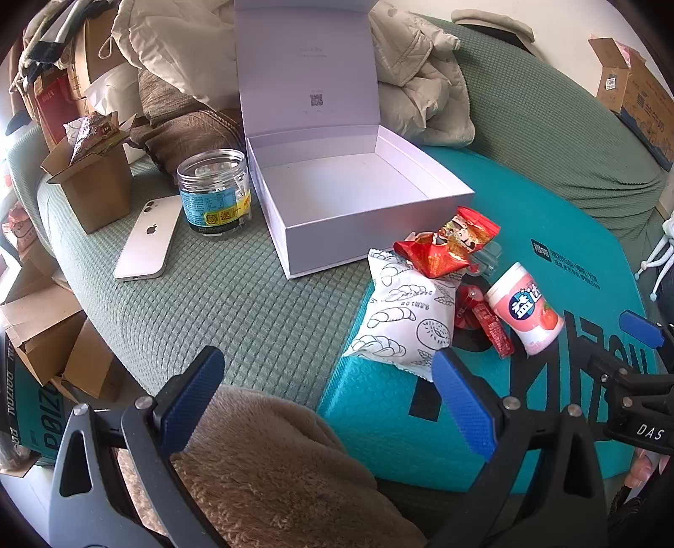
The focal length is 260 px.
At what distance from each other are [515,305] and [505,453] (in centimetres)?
19.1

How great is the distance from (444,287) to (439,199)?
108 mm

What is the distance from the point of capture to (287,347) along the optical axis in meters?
0.196

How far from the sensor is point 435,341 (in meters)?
0.162

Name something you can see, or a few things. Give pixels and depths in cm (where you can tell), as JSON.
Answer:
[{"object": "red ketchup sachet", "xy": [493, 329], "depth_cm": 19.9}, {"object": "teal mailer bag", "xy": [421, 422], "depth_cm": 15.7}, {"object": "red snack bag", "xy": [451, 245], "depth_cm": 17.6}, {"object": "white bread packet", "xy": [400, 316], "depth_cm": 17.0}, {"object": "white phone", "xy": [148, 240], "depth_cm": 24.9}, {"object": "fuzzy tan sleeve", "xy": [274, 464]}]

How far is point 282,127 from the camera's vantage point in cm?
33.3

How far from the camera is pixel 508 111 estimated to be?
421mm

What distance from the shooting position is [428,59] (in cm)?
40.4

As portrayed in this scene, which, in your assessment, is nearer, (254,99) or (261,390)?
(261,390)

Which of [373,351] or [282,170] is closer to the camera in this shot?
[373,351]

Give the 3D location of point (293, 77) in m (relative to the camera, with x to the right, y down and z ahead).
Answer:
(-0.052, -0.282, 0.300)

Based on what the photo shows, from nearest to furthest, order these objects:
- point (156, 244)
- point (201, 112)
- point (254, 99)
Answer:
1. point (156, 244)
2. point (254, 99)
3. point (201, 112)

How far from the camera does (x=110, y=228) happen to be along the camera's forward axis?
0.882 ft

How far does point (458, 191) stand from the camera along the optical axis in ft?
0.904

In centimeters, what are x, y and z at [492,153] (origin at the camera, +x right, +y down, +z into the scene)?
(41.7, -29.8, 51.7)

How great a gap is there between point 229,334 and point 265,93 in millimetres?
321

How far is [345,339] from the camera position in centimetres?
20.4

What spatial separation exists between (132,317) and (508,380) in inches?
14.28
